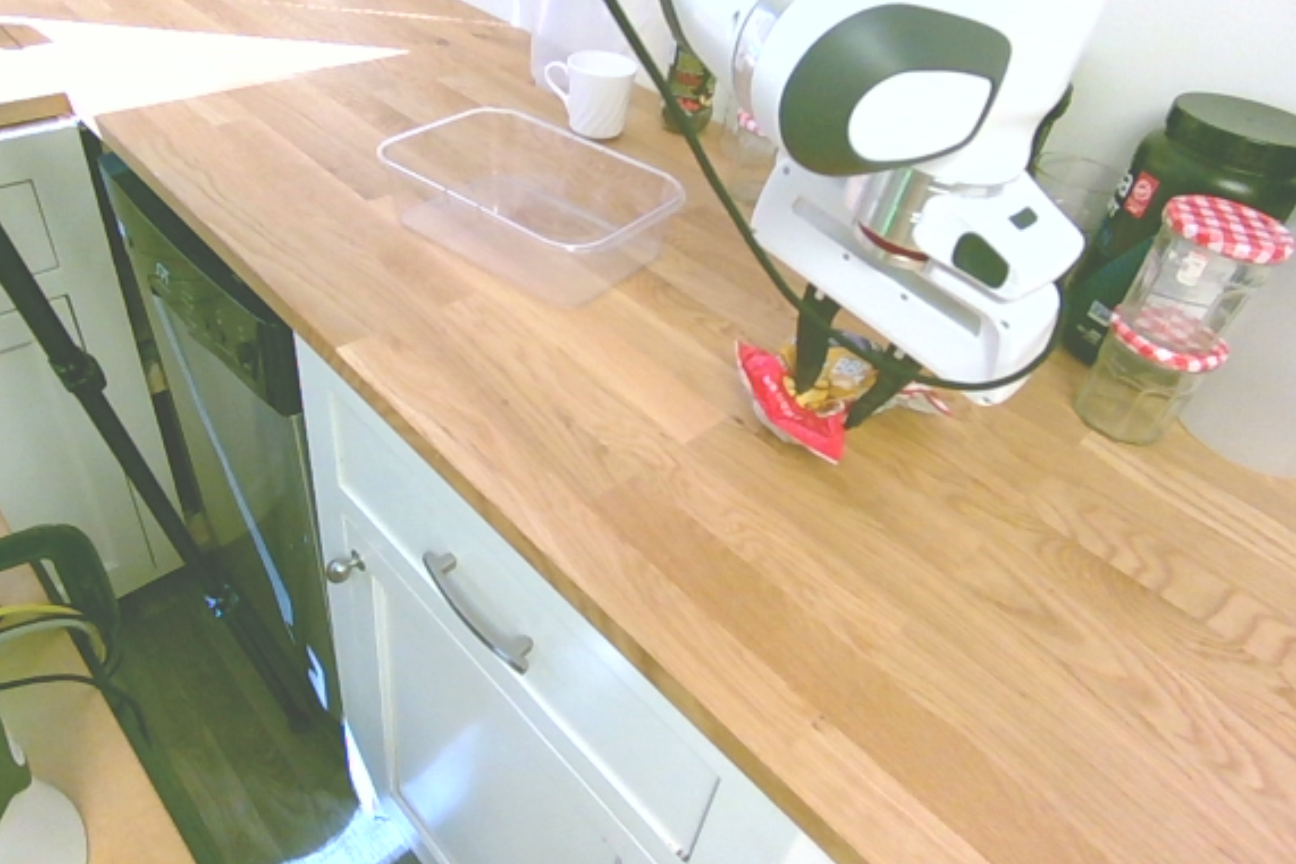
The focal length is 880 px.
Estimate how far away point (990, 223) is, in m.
0.46
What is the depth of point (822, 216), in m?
0.55
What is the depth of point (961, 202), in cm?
46.0
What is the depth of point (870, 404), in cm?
58.7
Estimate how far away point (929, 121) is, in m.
0.39
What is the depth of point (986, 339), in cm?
49.1
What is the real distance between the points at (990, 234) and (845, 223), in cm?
10.1
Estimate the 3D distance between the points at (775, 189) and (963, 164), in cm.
14.3
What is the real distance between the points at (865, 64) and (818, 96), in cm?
2.3
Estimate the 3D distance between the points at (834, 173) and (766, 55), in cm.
6.3
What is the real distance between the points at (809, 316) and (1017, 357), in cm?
15.1
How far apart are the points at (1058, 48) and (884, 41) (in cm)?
10.1
